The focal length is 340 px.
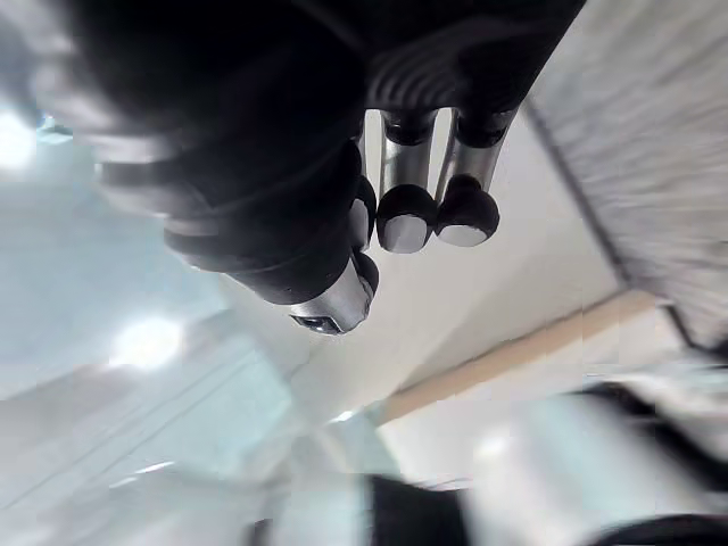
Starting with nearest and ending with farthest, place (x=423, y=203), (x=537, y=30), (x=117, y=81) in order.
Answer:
1. (x=117, y=81)
2. (x=537, y=30)
3. (x=423, y=203)

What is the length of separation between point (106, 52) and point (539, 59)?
0.267ft

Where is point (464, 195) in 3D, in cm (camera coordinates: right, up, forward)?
(4.0, 3.3, 12.7)

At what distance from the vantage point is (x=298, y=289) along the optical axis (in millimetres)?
77

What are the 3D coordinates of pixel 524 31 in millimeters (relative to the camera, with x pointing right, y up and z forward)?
(32, 48, 64)

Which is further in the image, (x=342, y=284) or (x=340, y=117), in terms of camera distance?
(x=342, y=284)

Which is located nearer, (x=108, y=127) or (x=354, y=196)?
(x=108, y=127)

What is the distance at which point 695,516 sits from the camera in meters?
0.209

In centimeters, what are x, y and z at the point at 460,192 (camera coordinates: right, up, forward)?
(3.9, 3.5, 12.9)

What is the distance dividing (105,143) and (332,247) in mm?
41

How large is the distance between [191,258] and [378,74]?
51mm

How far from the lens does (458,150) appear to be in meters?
0.129

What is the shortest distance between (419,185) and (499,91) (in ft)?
0.191

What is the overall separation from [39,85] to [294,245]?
0.041 metres

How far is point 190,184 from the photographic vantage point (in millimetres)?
51

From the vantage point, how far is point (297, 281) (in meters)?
0.074

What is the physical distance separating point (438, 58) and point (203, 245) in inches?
2.22

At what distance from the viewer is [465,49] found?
0.065 metres

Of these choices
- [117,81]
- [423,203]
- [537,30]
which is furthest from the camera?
[423,203]

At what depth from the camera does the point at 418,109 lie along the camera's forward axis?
8.6cm

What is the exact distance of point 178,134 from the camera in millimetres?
45

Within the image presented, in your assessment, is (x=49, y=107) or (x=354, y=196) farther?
(x=354, y=196)

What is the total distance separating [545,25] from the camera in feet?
0.212
